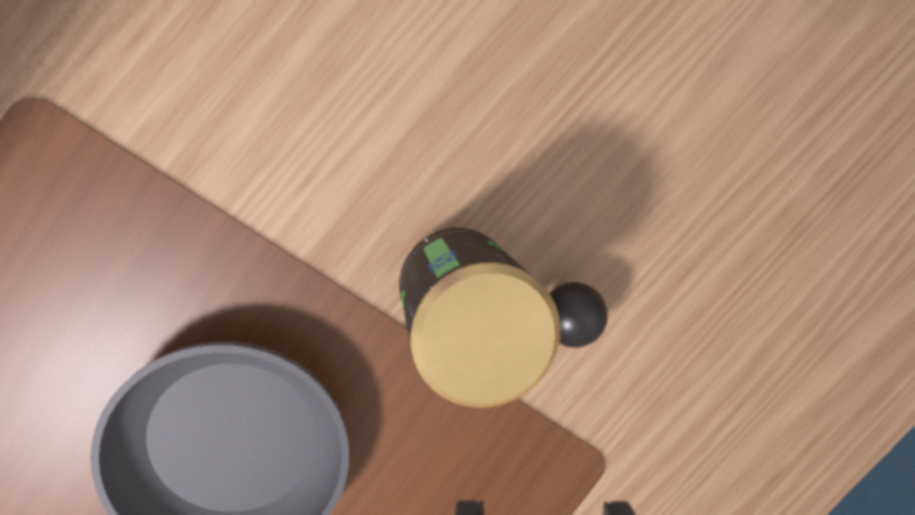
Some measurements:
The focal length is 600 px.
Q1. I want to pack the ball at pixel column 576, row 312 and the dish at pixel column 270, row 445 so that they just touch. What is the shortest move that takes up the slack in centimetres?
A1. about 14 centimeters

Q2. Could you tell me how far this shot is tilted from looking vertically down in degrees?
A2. about 15°

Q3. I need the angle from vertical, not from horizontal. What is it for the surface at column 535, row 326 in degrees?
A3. about 90°

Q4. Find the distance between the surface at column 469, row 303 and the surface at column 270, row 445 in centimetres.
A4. about 20 centimeters

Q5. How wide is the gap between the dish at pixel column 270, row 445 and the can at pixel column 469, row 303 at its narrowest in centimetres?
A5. about 6 centimeters

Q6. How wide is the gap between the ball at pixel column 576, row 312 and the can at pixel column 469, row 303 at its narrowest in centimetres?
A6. about 2 centimeters

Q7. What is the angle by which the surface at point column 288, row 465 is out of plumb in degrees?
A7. about 90°

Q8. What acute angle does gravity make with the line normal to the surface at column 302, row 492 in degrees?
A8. about 38°

